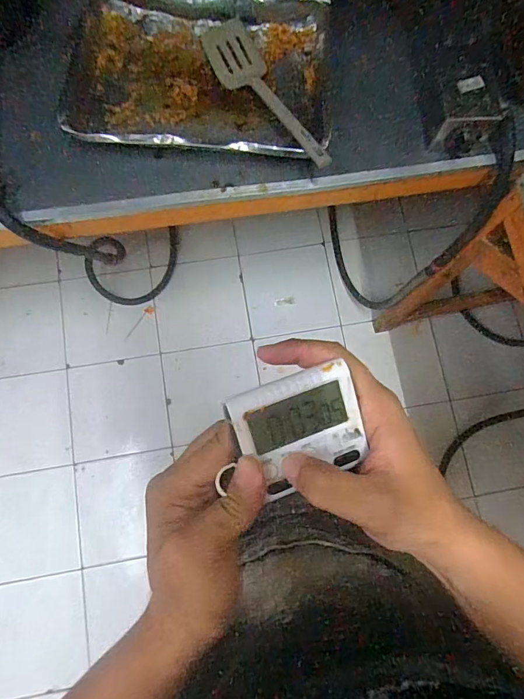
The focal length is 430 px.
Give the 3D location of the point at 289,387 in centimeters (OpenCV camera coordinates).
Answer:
(1.5, 2.0, 22.8)

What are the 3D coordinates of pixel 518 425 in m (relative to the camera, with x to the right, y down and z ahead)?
(0.743, 0.221, 1.246)

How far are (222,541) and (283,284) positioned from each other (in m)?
1.28

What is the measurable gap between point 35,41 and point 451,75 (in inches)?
23.26

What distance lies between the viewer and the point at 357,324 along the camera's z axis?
1424 millimetres

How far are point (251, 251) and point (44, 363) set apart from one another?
0.77m

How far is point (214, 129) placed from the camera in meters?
0.67

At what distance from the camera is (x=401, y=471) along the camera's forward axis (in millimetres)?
225

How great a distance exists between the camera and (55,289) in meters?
1.41

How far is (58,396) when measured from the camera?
1.36 meters

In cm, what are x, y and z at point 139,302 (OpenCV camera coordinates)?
(-40.4, -15.5, 141.6)

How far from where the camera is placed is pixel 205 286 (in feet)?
4.73

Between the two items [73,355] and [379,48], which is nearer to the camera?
[379,48]

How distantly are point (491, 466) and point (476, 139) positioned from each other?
101.4cm

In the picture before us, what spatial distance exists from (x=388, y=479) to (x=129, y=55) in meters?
0.75

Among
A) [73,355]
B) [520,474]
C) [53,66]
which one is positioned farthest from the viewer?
[73,355]

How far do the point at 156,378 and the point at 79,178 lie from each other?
814mm

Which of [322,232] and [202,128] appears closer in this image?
[202,128]

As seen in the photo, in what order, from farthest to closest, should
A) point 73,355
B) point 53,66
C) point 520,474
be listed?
point 73,355
point 520,474
point 53,66

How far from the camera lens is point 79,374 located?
136.6cm

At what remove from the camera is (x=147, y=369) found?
4.535 ft

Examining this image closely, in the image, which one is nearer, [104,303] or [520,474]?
[520,474]

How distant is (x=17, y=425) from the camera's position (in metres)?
1.36
